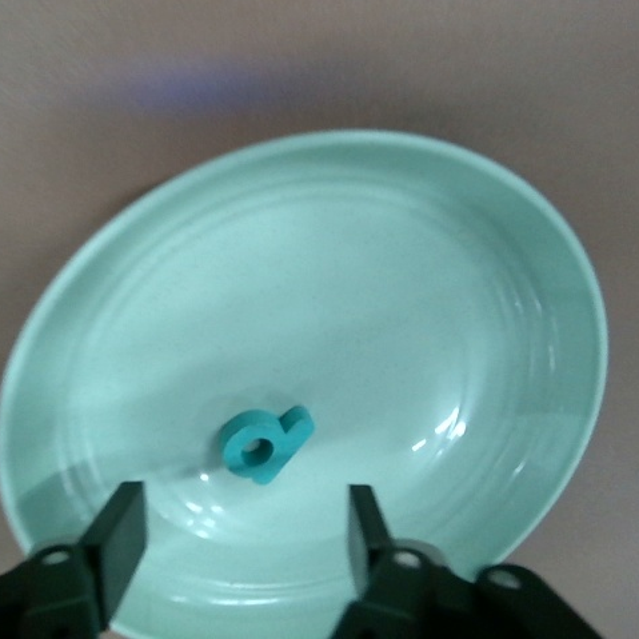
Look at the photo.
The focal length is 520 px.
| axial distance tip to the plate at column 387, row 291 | 1.5 cm |
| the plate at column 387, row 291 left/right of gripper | Right |
